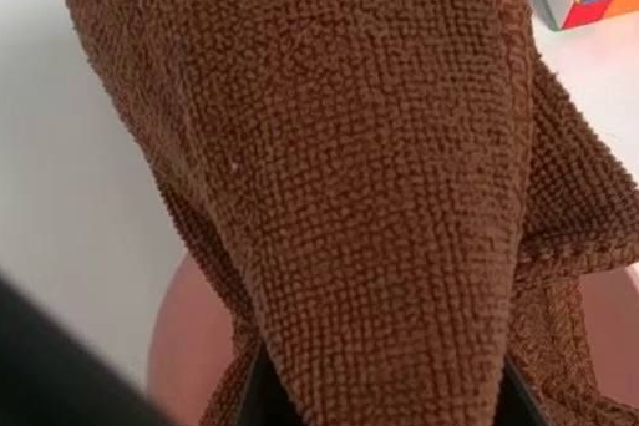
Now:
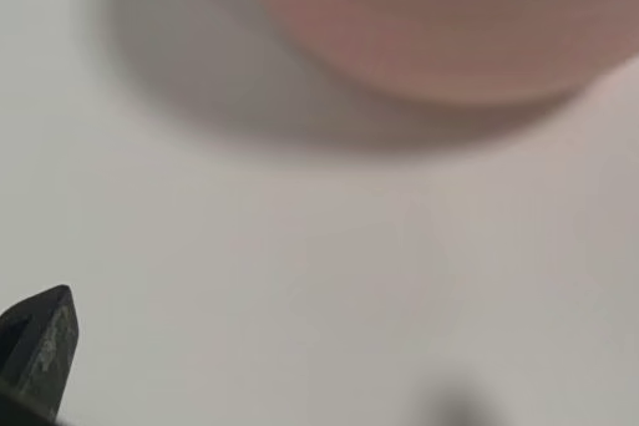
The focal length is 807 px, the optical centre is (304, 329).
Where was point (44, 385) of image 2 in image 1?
on the gripper
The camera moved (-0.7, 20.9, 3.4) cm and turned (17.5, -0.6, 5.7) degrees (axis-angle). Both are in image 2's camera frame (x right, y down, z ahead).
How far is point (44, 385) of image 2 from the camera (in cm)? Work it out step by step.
Match in image 1: it moves with the camera, so can't triangulate
Estimated depth ≈ 10.6 cm
